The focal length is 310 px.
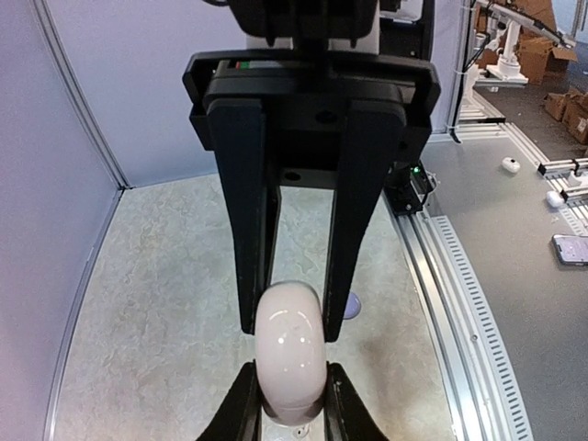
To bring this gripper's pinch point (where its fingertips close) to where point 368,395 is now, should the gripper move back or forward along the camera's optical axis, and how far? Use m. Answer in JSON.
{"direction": "forward", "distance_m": 0.316}

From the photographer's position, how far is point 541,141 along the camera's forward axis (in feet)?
6.71

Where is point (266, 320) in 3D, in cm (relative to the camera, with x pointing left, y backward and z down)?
(0.7, -8.8, 3.1)

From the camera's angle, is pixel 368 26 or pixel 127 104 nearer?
pixel 368 26

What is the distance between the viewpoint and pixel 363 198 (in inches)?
3.84

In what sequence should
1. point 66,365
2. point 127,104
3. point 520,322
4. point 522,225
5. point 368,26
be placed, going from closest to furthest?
point 368,26 < point 520,322 < point 66,365 < point 522,225 < point 127,104

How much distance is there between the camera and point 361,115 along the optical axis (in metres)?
0.09

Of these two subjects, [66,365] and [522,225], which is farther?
[522,225]

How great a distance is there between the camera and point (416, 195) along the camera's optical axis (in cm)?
66.3

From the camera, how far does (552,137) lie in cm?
207.2

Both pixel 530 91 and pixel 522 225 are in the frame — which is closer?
pixel 522 225

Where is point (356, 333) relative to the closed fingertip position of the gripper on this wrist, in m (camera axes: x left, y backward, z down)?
(-0.106, -0.391, 0.141)

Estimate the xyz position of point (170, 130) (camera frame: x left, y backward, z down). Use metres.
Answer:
(0.330, -0.791, -0.232)

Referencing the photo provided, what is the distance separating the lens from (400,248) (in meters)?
0.59

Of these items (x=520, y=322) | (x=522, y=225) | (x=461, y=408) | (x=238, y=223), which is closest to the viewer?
(x=238, y=223)

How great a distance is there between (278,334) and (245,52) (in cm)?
10.0

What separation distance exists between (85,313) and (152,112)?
52.7 cm

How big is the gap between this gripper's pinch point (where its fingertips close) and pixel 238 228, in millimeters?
52

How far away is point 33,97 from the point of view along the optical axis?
1.669ft

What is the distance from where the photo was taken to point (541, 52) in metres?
2.52

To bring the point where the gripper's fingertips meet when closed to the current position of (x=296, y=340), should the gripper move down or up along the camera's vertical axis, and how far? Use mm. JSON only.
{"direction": "up", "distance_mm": 18}

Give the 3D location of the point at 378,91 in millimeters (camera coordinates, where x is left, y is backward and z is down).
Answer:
(-29, -97, -42)

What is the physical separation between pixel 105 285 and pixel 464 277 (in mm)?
751

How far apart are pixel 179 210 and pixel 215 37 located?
427 millimetres

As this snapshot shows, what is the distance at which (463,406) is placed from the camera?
36.5 cm

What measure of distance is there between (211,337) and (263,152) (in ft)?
1.60

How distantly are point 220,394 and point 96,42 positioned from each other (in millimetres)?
811
